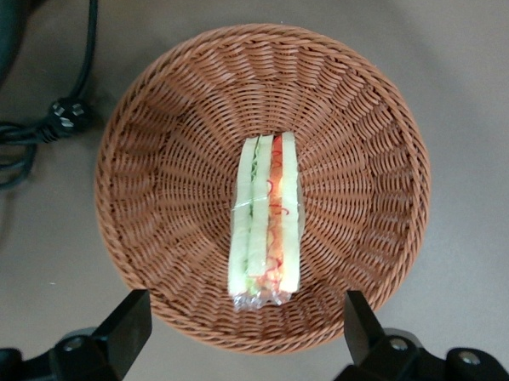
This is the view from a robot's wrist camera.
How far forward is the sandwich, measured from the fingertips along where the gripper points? 8.4 cm
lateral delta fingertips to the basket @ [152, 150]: Left 10.4 cm
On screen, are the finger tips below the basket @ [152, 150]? Yes
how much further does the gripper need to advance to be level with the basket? 16.6 cm
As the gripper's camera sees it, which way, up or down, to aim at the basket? Up
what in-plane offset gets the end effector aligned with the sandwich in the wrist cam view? Right 0.6 cm, up 0.9 cm
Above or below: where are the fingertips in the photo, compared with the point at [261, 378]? Above
